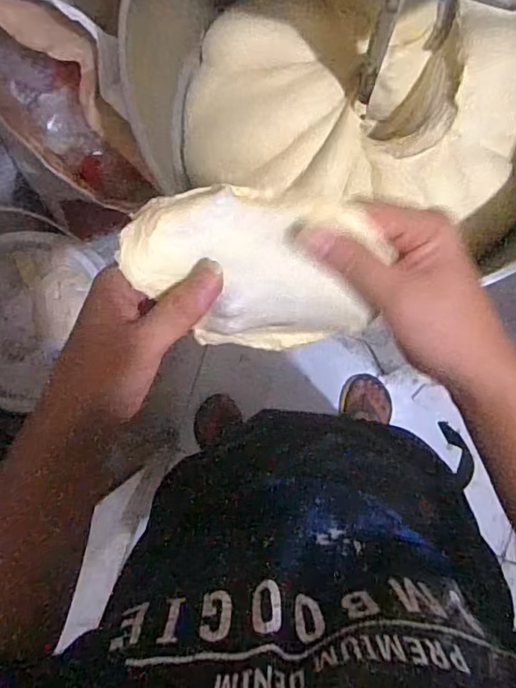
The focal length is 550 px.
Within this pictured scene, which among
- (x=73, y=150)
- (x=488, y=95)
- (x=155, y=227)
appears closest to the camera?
(x=155, y=227)

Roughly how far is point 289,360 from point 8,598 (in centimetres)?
96.8

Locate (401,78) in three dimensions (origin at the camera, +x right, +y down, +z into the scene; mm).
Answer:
(175, -323, 668)

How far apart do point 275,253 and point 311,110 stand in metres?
0.417

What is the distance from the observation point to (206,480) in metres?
0.510

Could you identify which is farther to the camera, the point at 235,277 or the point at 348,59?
the point at 348,59

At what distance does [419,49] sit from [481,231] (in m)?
0.231

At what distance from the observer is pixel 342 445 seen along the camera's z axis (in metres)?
0.555

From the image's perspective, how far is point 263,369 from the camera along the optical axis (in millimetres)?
1316

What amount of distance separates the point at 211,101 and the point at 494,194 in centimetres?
35.4

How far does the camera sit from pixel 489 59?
582mm

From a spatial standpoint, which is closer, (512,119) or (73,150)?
(512,119)

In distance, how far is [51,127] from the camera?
0.733 m

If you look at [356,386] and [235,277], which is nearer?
[235,277]

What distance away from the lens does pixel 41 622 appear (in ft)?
1.364

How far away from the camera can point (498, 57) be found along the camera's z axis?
1.901 feet

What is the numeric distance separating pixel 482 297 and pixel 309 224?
0.321ft

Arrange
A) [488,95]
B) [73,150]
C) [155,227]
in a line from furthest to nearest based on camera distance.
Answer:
[73,150]
[488,95]
[155,227]

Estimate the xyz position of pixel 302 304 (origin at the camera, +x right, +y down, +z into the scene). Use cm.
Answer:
(2.5, -2.2, 31.0)

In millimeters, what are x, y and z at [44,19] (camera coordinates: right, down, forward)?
(-252, -384, 647)

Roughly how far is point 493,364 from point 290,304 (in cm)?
11.4

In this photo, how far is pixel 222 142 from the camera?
0.675 metres

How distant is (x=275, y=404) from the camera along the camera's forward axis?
1.332m
